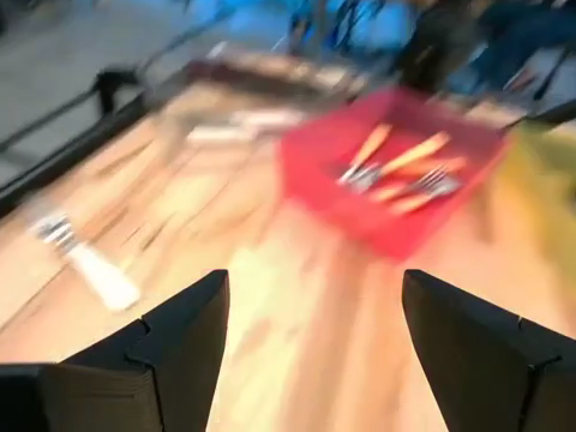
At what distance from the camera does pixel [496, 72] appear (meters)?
around 2.263 m

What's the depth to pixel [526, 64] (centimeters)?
around 220.0 cm

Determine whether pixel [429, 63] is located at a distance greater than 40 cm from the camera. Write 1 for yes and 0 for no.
1

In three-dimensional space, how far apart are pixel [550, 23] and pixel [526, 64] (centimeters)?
around 24.4 cm

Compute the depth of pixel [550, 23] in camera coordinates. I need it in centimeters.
around 199.1 cm

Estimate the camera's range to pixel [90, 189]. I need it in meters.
around 0.423 m

